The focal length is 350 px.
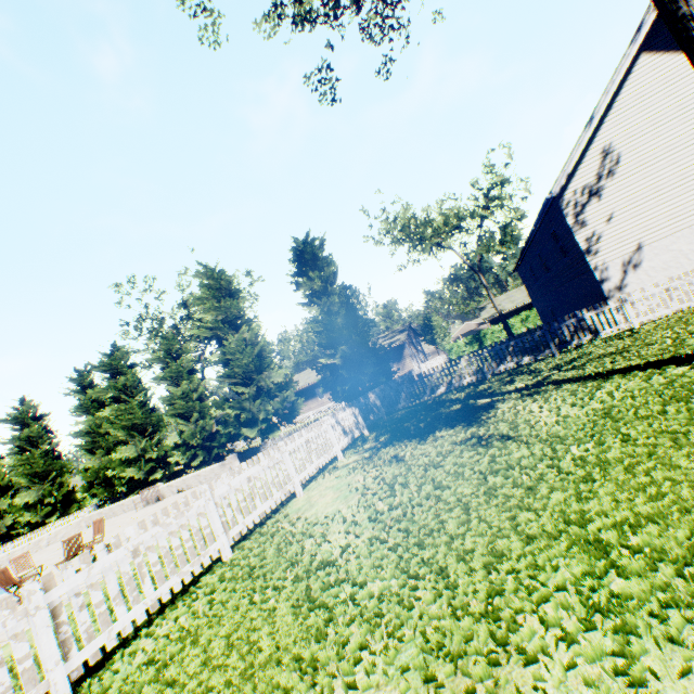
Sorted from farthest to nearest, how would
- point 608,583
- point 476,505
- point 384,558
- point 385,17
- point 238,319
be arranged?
point 238,319 > point 385,17 > point 476,505 > point 384,558 > point 608,583

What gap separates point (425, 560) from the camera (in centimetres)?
374

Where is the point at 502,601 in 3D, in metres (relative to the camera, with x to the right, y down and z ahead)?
(1.26, 2.06, 2.81)

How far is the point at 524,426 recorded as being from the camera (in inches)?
266

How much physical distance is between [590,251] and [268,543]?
1544cm

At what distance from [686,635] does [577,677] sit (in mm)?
669

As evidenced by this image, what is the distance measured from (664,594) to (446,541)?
76.2 inches

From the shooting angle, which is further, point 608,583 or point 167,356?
point 167,356

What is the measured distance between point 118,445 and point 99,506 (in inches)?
237

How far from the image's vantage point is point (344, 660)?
111 inches

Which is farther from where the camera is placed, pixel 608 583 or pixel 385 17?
pixel 385 17

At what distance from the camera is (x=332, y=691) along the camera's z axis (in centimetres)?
257

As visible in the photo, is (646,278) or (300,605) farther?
(646,278)

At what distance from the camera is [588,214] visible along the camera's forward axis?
13875 millimetres

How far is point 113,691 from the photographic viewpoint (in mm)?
3676

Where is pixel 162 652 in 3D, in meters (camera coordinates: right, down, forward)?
(-2.16, 3.57, 4.06)

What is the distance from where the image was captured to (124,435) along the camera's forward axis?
2538cm

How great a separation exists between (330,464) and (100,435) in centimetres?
2592

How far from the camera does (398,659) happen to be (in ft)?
8.77

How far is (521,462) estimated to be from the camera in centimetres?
507

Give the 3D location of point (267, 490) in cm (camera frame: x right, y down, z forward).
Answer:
(-181, 327, 789)

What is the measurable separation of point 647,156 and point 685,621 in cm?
1691

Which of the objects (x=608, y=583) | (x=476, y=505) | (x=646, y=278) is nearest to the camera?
(x=608, y=583)
